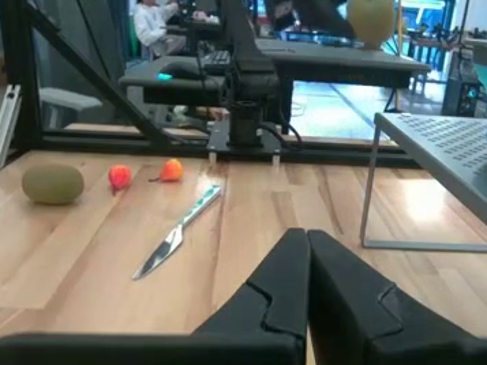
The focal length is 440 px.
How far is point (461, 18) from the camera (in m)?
4.689
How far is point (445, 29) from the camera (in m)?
4.743
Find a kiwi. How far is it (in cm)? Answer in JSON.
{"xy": [51, 180], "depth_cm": 53.6}
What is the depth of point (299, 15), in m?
0.500
